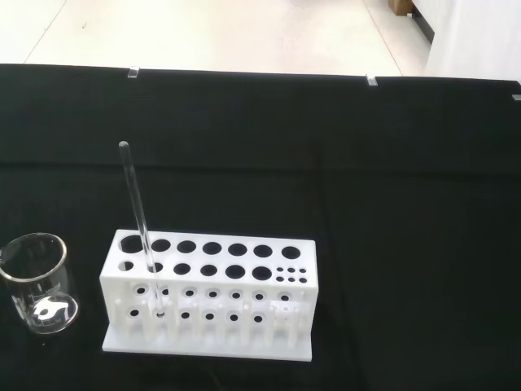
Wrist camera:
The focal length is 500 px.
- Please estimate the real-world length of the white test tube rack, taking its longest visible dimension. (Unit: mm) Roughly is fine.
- around 226 millimeters
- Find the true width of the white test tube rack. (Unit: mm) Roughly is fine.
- around 132 millimeters
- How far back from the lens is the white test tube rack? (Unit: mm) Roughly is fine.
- around 599 millimeters
